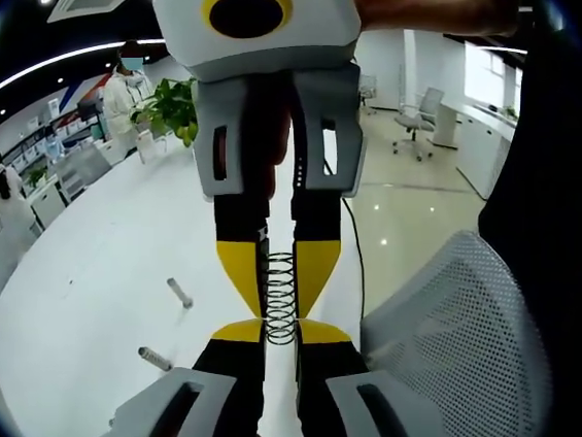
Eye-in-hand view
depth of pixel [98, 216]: 0.502 meters
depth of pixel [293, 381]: 0.189 meters
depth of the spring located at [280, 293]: 0.116 meters
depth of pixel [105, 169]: 1.672 meters
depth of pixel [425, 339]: 0.160 meters
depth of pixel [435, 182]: 1.971 meters
